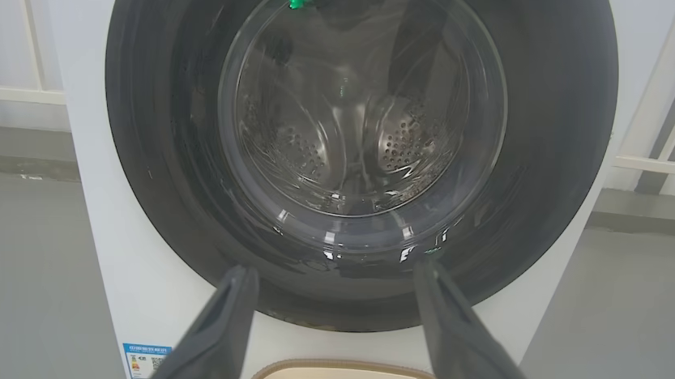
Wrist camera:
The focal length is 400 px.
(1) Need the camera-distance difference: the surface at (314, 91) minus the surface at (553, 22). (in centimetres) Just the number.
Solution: 9.3
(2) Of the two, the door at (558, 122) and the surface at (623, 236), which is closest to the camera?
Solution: door at (558, 122)
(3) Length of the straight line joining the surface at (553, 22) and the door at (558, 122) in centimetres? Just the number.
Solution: 9.3
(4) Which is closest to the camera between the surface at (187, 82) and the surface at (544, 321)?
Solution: surface at (187, 82)
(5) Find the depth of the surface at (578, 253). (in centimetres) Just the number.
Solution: 113.2
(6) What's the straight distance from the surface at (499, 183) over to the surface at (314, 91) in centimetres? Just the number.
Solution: 22.1
